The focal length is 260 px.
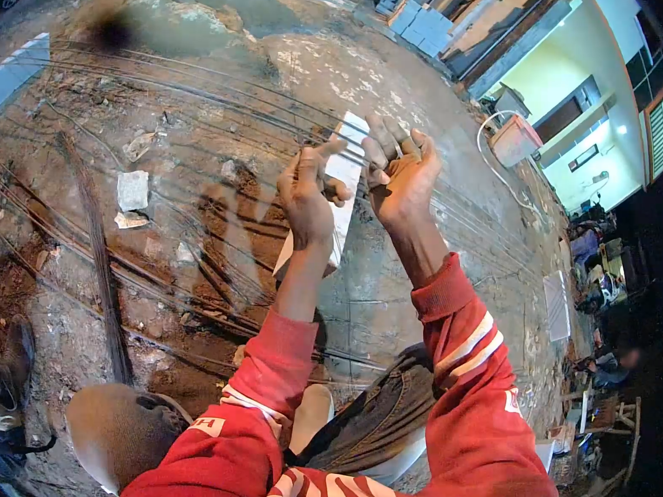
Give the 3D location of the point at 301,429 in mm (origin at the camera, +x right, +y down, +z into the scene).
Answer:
(-65, 455, 535)

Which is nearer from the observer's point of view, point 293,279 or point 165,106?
point 293,279

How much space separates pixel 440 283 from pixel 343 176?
0.467m

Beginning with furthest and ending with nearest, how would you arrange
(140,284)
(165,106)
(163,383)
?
(165,106), (140,284), (163,383)

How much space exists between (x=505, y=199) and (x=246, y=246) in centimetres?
233.5

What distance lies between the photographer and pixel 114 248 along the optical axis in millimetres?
498

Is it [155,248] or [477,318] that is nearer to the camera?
[477,318]

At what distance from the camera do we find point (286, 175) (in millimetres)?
297

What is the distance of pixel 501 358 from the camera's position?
0.254 meters

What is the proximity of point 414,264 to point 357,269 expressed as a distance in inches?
20.99

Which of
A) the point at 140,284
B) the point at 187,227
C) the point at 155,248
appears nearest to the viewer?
the point at 140,284

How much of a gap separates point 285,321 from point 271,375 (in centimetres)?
7.3

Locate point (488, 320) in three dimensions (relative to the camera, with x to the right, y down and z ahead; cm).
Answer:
(19.7, 9.1, 27.4)

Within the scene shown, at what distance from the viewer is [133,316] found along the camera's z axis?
1.545 ft

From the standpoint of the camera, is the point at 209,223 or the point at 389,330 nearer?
the point at 209,223

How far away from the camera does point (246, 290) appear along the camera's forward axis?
2.157 ft

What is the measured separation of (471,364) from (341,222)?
1.424 ft

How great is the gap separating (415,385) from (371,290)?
1.702 feet

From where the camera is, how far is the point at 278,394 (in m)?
0.288

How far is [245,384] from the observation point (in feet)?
0.947

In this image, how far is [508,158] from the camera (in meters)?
2.536

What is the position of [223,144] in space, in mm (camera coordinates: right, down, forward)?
(-362, -353, 773)

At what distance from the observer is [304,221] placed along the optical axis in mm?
273
